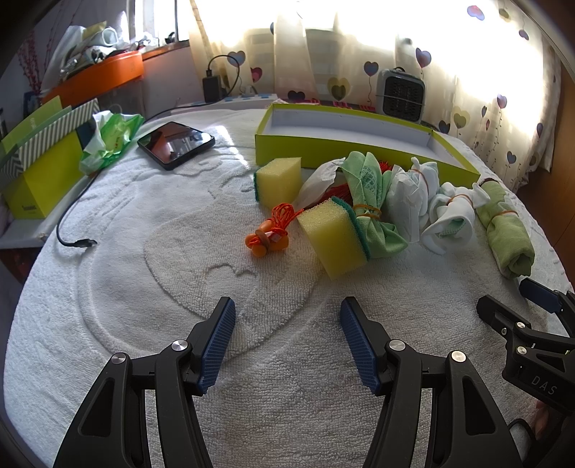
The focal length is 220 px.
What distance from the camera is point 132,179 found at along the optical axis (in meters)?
0.217

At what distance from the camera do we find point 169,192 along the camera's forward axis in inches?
7.73

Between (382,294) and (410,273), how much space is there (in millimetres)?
31

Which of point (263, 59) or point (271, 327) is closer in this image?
point (271, 327)

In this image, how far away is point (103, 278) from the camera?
12.7cm

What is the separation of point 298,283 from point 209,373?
0.249 feet

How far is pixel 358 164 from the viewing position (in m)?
0.159

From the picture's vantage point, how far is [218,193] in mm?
191

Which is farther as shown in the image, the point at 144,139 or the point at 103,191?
the point at 144,139

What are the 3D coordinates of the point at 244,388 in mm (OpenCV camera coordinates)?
(-20, 70, 91)

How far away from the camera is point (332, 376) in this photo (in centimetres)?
9.6

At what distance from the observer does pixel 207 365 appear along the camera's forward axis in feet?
0.230

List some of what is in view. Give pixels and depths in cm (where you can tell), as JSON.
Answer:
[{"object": "rolled green towel", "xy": [509, 234]}, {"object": "green carton", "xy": [43, 169]}, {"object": "green wipes pack", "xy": [108, 140]}, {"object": "empty lime-green box", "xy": [311, 152], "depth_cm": 20.0}, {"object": "black phone", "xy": [176, 144], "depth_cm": 24.8}]

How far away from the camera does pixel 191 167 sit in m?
0.224

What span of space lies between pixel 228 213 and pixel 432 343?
0.174m

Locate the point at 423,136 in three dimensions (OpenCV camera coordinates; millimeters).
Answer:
(230, -183, 289)

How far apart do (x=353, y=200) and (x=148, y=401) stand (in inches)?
7.19

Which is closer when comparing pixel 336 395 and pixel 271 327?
pixel 336 395
